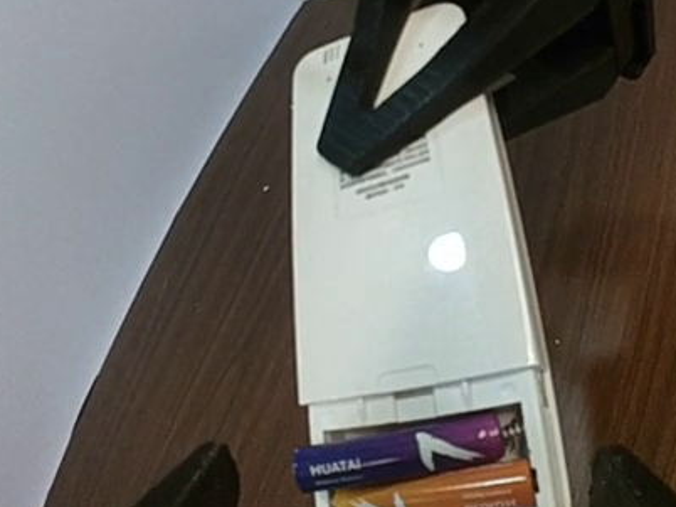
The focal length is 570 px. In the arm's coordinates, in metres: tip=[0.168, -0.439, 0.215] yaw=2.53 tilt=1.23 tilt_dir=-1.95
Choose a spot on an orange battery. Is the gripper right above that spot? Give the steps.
Orange battery: at (495, 487)
Going straight down, the gripper lands at: (447, 489)
Gap right in the picture ≈ 0.010 m
Gap up in the picture ≈ 0.000 m
Picture right, in the arm's axes = (cos(yaw), sin(yaw)) = (cos(2.53), sin(2.53)) = (-0.819, 0.574)
Picture up, in the arm's axes = (-sin(yaw), cos(yaw)) = (-0.574, -0.819)
Move = gap right × picture right + gap up × picture up = 0.010 × (-0.819, 0.574) + 0.000 × (-0.574, -0.819) = (-0.008, 0.006) m
New position = tip + move = (0.168, -0.439) + (-0.008, 0.006) = (0.160, -0.433) m
Length of the move = √((-0.008)² + 0.006²) = 0.010 m
Lined up (within 0.02 m)? 0.010 < 0.02, so yes
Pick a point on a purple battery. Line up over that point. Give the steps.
Purple battery: at (427, 448)
Going straight down, the gripper lands at: (447, 489)
Gap right in the picture ≈ -0.002 m
Gap up in the picture ≈ 0.008 m
Picture right, in the arm's axes = (cos(yaw), sin(yaw)) = (cos(2.53), sin(2.53)) = (-0.819, 0.574)
Picture up, in the arm's axes = (-sin(yaw), cos(yaw)) = (-0.574, -0.819)
Move = gap right × picture right + gap up × picture up = -0.002 × (-0.819, 0.574) + 0.008 × (-0.574, -0.819) = (-0.003, -0.008) m
New position = tip + move = (0.168, -0.439) + (-0.003, -0.008) = (0.165, -0.447) m
Length of the move = √((-0.003)² + (-0.008)²) = 0.009 m
Lined up already (within 0.02 m)? 0.009 < 0.02, so yes
